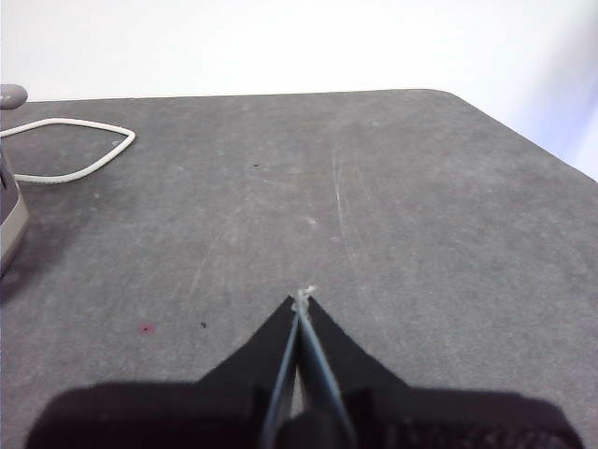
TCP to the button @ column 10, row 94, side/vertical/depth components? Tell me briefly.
19.2cm left, 5.2cm up and 17.1cm forward in the gripper frame.
